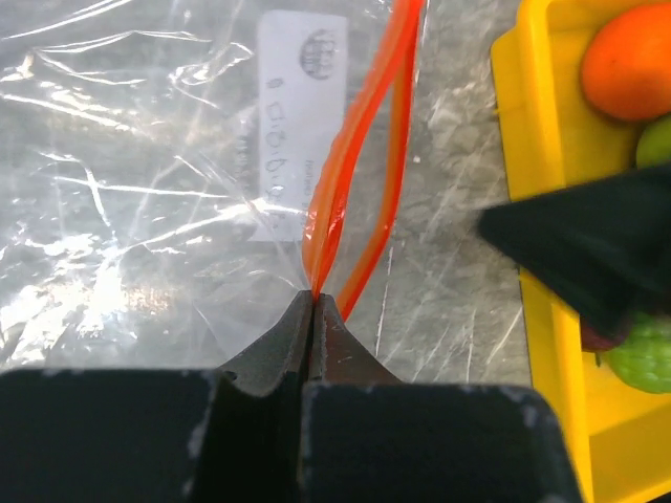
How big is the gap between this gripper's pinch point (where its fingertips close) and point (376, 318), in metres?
0.162

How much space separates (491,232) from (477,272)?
0.137m

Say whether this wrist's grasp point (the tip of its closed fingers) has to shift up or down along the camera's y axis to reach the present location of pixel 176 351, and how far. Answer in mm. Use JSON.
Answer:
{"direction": "down", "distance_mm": 48}

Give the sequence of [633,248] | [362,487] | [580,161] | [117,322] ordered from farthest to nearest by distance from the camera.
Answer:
[580,161] → [117,322] → [633,248] → [362,487]

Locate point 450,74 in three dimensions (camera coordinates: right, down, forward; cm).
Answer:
(8.2, -12.7, 28.8)

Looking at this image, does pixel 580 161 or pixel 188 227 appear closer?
pixel 188 227

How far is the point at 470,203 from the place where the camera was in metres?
0.307

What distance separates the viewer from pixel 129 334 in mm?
267

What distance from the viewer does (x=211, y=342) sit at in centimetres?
27.9

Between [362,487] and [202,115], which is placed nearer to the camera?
[362,487]

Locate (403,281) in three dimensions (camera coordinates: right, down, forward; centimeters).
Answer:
(5.1, 2.0, 30.5)

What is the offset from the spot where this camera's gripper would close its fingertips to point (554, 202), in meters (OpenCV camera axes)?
(0.096, -0.039, 0.017)

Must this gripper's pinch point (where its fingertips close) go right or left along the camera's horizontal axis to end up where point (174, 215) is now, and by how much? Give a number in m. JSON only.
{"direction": "left", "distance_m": 0.096}

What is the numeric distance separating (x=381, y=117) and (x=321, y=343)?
222 millimetres

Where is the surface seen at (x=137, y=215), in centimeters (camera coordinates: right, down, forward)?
(-12.3, -2.4, 25.6)

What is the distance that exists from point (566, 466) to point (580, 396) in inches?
11.94

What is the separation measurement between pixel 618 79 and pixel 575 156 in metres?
0.061

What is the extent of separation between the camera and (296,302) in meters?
0.131

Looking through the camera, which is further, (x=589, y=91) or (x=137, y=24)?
(x=589, y=91)

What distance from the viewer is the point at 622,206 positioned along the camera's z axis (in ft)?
0.495

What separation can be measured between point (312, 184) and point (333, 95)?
6.0 centimetres

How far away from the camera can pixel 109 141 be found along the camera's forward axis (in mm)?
246

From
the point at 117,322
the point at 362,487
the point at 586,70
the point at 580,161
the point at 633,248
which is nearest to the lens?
the point at 362,487

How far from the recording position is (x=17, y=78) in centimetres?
23.1

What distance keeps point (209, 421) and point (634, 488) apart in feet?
1.331

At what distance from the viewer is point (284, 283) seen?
0.934ft

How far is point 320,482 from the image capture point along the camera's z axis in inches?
1.12
